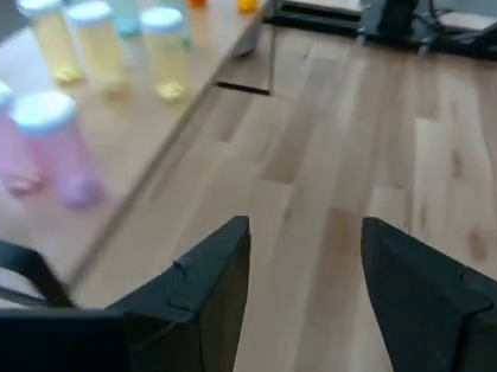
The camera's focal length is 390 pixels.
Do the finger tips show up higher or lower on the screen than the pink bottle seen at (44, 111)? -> Lower
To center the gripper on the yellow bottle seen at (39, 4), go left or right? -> Left
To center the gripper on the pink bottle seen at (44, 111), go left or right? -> Left
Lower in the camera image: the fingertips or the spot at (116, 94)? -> The fingertips
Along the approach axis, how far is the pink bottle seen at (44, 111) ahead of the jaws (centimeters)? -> 7.8 centimeters
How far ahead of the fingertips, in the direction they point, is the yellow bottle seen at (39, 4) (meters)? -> 0.182 meters
